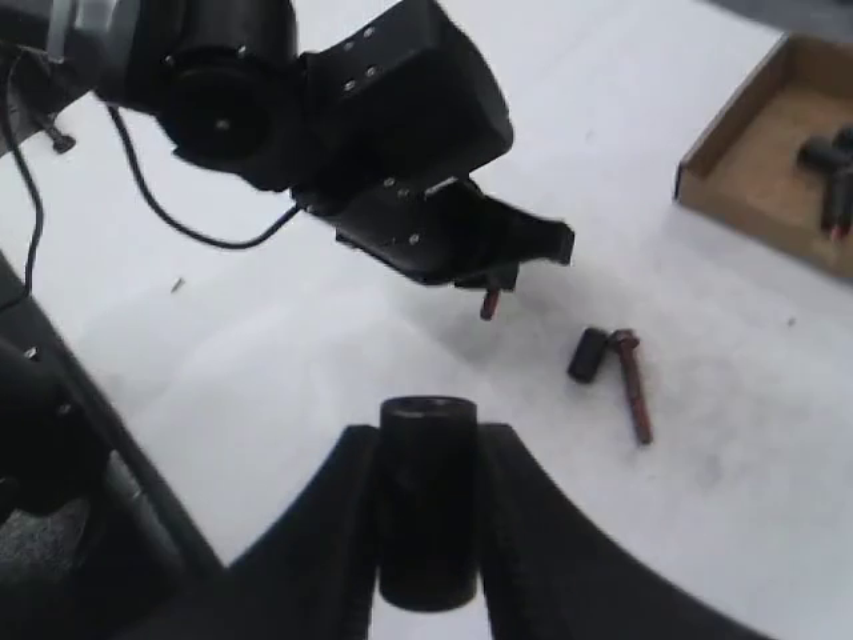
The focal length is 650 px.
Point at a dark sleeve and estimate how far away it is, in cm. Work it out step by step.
Location: (428, 512)
Edge pixels: (427, 396), (427, 612)
Size in pixels = 612 - 396 = 216 px
Real size ≈ 3.5 cm
Depth = focal length * real size / size in pixels = 650 * 3.5 / 216 = 10.5 cm
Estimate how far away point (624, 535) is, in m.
0.392
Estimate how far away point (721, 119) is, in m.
0.473
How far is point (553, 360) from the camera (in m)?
0.457
